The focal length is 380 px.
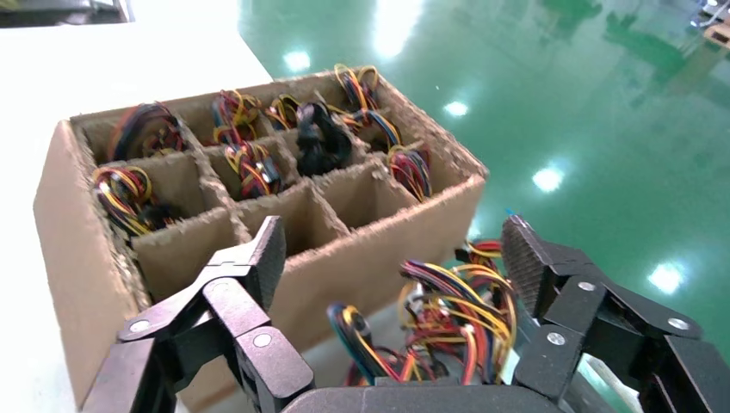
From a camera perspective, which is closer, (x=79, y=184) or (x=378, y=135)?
(x=79, y=184)

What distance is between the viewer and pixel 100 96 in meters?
0.761

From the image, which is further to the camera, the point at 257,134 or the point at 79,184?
the point at 257,134

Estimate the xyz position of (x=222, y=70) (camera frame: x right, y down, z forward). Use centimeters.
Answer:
(-35.5, -34.3, 91.5)

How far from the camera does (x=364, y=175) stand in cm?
46.1

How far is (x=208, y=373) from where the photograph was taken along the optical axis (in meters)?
0.357

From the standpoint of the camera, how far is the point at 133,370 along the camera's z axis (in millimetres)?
77

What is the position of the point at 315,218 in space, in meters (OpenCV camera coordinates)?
(-0.058, 0.008, 0.422)

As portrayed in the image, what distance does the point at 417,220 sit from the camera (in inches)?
15.85

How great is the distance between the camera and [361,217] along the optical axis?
500 millimetres

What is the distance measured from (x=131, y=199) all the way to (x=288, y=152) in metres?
0.172

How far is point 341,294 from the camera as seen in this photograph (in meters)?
0.393

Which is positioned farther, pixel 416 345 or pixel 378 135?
pixel 378 135

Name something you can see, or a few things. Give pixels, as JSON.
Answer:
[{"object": "wires", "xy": [452, 313]}]

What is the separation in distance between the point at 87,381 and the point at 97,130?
24.8cm

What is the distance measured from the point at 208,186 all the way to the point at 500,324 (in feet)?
1.005

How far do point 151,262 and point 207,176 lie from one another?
0.101 m

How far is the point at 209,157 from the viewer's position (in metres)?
0.411
